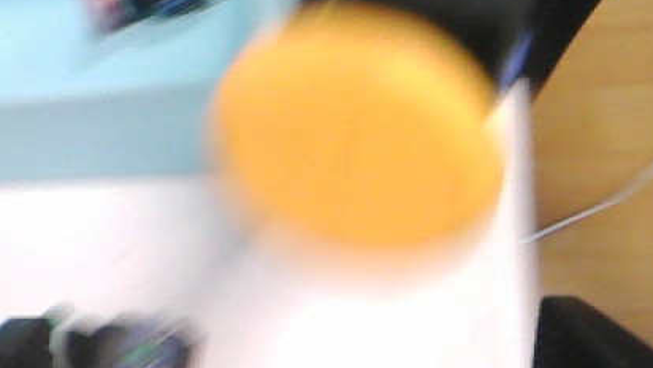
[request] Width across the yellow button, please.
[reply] ~3.5 cm.
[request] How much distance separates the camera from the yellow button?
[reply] ~9.4 cm.
